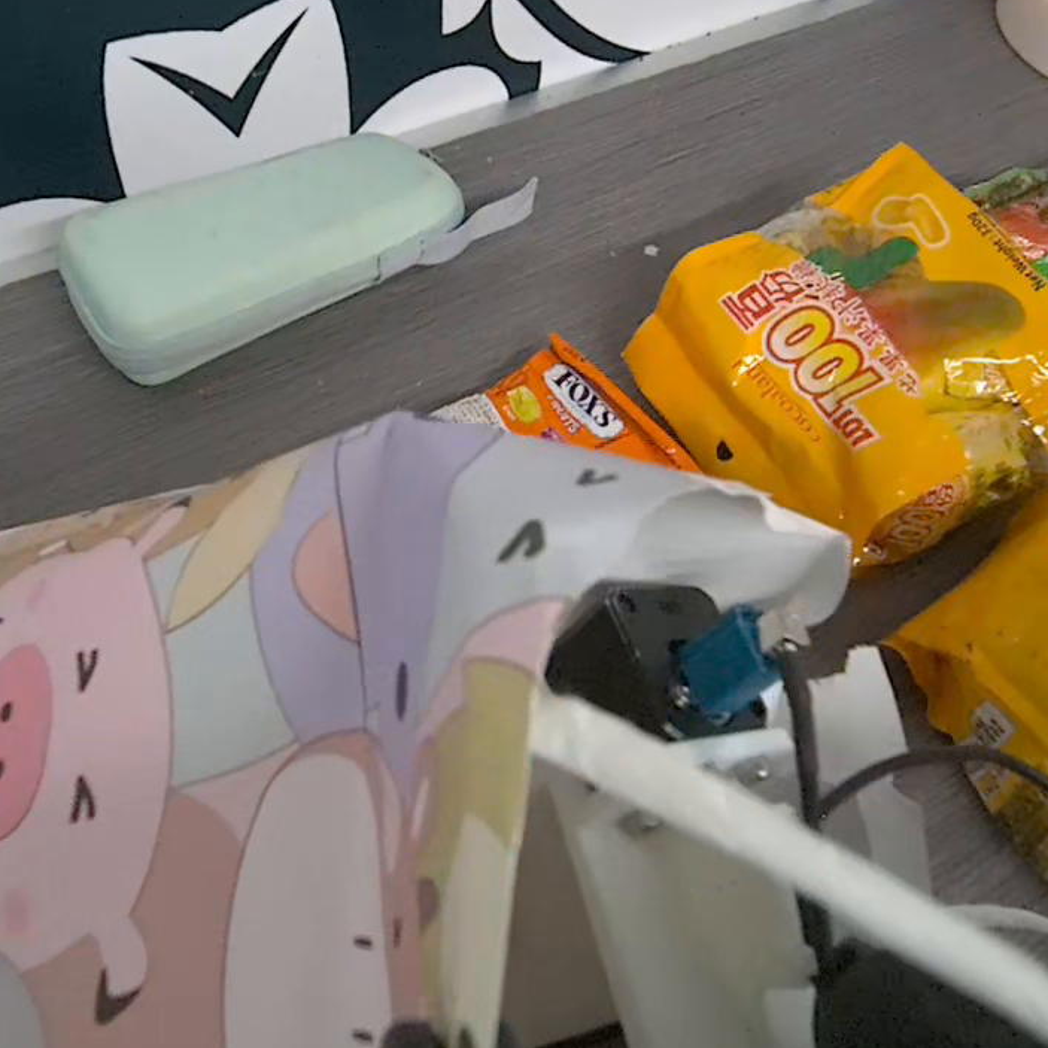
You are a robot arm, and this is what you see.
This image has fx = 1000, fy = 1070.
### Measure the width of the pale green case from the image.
A gripper closing on the pale green case needs an opening of about 70 mm.

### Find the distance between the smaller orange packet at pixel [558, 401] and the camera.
The depth of the smaller orange packet at pixel [558, 401] is 425 mm.

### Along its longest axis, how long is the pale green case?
From one end to the other, the pale green case is roughly 170 mm.

